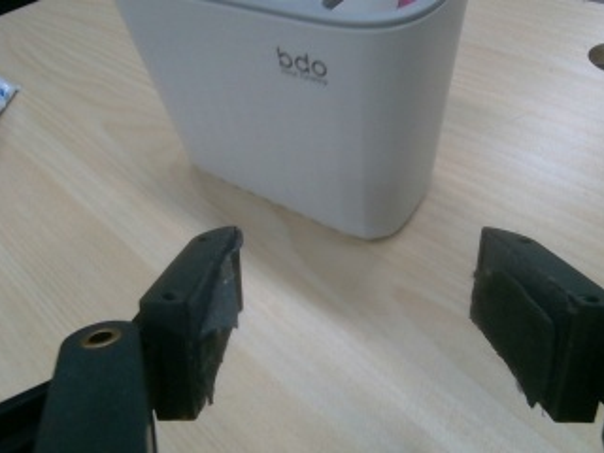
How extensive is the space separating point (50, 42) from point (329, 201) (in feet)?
1.212

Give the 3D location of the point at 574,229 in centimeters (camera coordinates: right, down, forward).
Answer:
(14.0, 0.1, 20.3)

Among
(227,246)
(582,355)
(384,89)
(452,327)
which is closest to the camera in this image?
(582,355)

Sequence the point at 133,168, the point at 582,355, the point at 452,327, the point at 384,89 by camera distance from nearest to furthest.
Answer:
the point at 582,355 → the point at 384,89 → the point at 452,327 → the point at 133,168

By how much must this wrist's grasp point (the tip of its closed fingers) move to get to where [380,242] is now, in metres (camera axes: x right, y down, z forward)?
(0.027, 0.002, 0.099)

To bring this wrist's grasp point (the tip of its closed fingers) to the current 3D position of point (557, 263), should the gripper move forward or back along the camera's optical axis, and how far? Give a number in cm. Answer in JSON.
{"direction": "back", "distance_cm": 3.4}

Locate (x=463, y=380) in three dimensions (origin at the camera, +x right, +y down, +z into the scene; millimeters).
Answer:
(66, 63, 164)

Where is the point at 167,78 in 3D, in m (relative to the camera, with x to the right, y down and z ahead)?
(-0.065, -0.072, 0.202)

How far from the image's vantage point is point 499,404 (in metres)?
0.156

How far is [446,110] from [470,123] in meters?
0.020

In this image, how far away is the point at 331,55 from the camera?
13.3 cm

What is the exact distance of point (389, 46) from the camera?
0.125m

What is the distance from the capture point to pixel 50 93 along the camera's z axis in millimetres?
345

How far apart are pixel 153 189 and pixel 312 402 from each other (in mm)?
162

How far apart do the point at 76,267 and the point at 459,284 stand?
19.9 cm

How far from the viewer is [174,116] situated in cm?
22.5

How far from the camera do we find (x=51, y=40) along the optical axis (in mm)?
407

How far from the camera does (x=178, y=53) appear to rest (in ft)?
0.596

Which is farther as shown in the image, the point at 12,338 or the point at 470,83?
the point at 470,83

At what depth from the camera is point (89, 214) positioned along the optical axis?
25.0cm

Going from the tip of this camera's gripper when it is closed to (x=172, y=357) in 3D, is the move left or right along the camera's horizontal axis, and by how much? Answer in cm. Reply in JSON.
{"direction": "left", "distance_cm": 3.6}

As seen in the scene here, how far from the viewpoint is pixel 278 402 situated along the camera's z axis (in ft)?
0.550

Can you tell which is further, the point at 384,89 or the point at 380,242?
the point at 380,242

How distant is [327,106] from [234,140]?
70 mm

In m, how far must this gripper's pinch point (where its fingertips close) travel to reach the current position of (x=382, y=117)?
0.060

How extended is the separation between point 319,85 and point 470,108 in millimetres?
169
